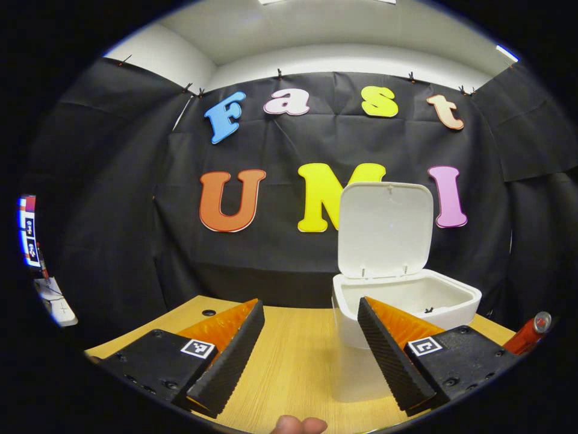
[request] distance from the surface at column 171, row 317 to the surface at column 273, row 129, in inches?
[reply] 38.0 in.
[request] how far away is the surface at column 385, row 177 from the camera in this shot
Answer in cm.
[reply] 68.6 cm.
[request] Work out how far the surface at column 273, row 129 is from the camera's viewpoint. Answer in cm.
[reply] 81.4 cm.
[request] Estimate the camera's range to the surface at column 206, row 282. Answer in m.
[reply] 0.740 m.
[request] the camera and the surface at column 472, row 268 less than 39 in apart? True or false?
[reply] True.
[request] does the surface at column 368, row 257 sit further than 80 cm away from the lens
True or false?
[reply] False.
